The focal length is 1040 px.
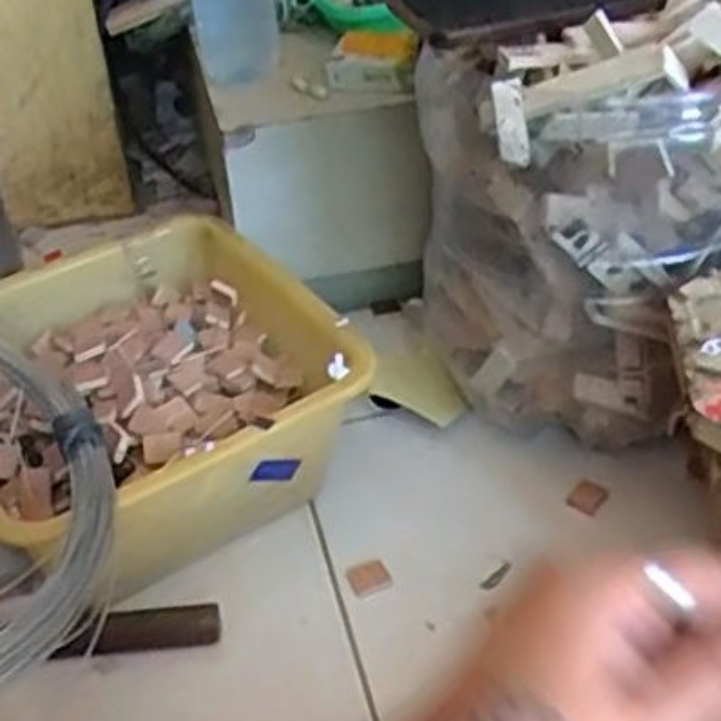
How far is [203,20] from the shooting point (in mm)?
847

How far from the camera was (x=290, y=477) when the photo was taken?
2.344 ft

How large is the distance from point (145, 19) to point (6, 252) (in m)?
0.330

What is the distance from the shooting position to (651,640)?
297 millimetres

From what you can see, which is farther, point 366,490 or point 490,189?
point 366,490

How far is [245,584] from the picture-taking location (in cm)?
69.5

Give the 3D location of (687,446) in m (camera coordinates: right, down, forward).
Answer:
(0.231, 0.060, 0.764)

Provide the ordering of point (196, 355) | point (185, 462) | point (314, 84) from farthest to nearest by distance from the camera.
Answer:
point (314, 84) > point (196, 355) > point (185, 462)

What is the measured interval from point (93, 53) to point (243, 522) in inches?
20.86

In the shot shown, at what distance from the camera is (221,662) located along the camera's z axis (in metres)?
0.663

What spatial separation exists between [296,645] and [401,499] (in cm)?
13.9

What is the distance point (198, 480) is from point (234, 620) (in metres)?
0.107

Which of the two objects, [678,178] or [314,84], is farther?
[314,84]

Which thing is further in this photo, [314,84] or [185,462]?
[314,84]

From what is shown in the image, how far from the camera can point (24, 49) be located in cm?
94.7

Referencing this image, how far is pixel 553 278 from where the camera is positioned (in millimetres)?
692

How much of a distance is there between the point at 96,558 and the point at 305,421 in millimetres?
173

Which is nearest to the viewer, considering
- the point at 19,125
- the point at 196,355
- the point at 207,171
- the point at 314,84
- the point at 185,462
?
the point at 185,462

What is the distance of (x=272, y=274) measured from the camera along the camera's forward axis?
31.57 inches

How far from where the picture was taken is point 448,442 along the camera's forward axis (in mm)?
794

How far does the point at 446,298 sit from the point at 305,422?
19.2 centimetres

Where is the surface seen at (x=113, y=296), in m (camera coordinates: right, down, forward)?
(-0.197, -0.051, 0.819)

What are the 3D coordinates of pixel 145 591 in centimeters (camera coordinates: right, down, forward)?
(-14.3, 15.3, 69.4)
